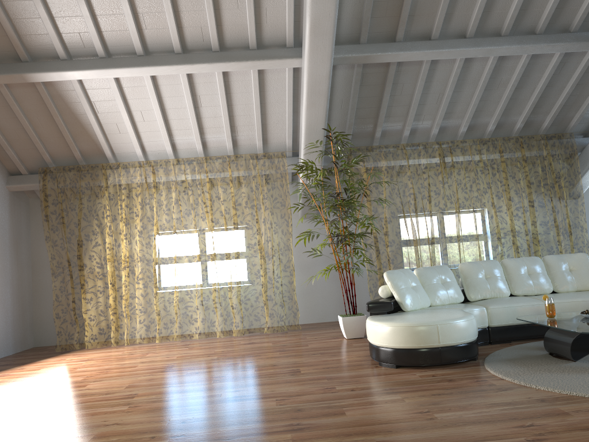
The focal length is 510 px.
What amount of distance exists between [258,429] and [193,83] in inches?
182

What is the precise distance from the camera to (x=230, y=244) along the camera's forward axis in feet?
47.5

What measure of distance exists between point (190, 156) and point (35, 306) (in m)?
3.35

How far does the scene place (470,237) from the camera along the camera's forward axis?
12181mm

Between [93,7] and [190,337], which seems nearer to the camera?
[93,7]

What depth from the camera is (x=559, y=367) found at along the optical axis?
367cm

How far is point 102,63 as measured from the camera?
5.73 metres

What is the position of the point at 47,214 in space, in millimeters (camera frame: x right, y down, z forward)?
(-11685, -299, 24148)

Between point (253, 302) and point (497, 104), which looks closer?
point (497, 104)

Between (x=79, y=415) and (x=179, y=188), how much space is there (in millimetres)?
12150

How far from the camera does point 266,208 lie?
45.8ft

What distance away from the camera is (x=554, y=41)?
19.8ft

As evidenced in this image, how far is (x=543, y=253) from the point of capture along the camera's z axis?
12.1 metres

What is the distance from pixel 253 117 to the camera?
22.8 ft

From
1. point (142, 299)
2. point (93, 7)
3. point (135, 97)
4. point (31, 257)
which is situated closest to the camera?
point (93, 7)

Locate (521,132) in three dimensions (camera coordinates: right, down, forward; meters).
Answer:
(3.45, -1.34, 7.76)

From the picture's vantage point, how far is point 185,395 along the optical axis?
150 inches

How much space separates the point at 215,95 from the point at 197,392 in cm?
395

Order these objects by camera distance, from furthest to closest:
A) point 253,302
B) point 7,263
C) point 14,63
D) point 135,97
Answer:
point 253,302
point 7,263
point 135,97
point 14,63

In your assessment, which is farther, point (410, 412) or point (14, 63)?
point (14, 63)

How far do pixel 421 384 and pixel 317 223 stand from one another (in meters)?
3.43

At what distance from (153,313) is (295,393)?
485 inches

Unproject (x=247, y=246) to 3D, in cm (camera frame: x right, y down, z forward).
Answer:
(-133, 72, 1442)
